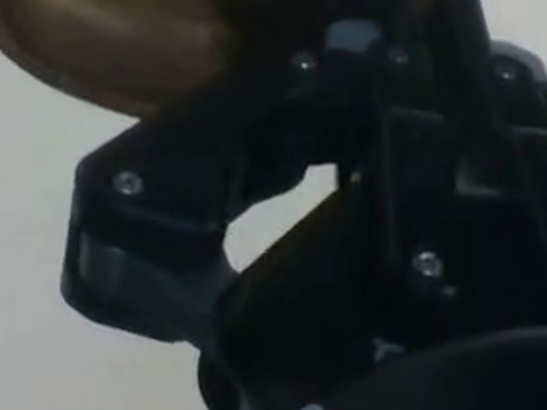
- How far into the scene is point x=38, y=185, counting from the camera, in millimetres?
= 514
- Tell me how far into the scene point x=32, y=295 sits, measured from the camera. Report lengths in millimetres.
= 550
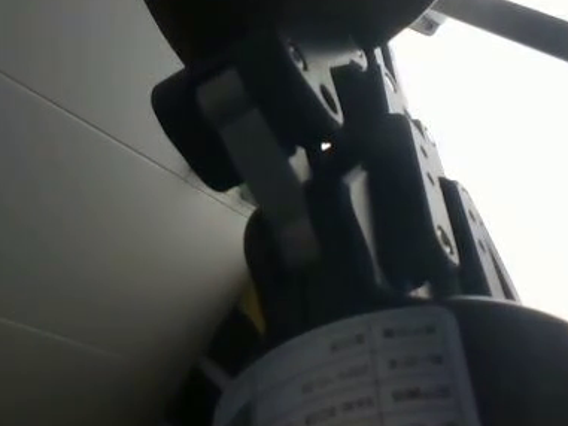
- How far into the scene is point x=446, y=146, counting from the camera, in millimetres?
= 1729
- Tell me how far into the scene point x=128, y=116 sits, measured from the camera. Report lengths in millimetres.
= 1690
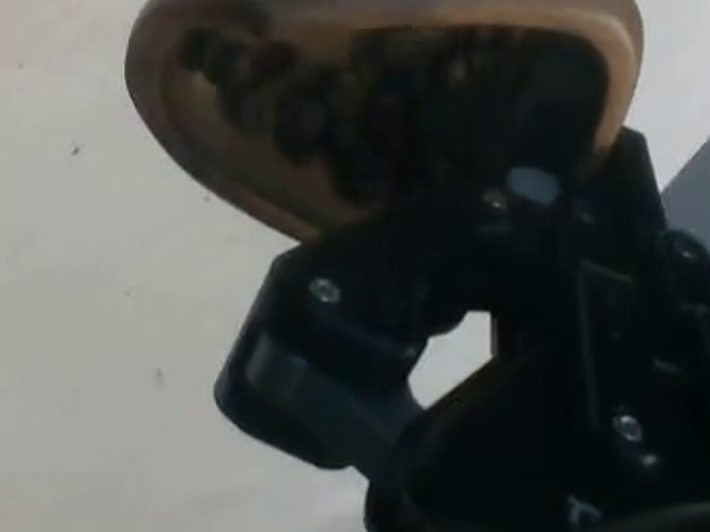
- How far into the scene is point x=127, y=23, counting from the camera, in millimetres?
= 445
- Tell me how far into the scene point x=678, y=41 sits, measured from the camera. Report lengths in millimetres.
= 647
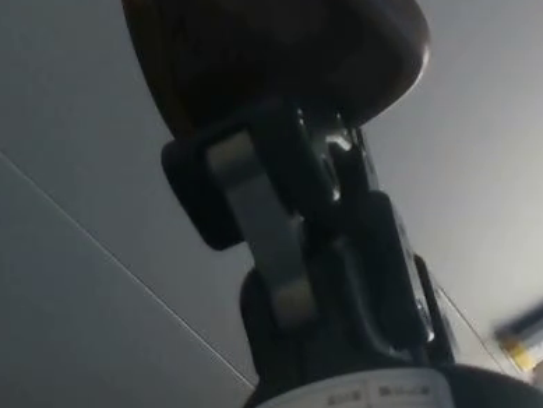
- How far into the scene is point x=57, y=295, counting from the camera, in millimetres?
= 1416
- Tell me how far into the scene point x=27, y=194 sits, measured from the camera. Report lengths in millimetres.
= 1322
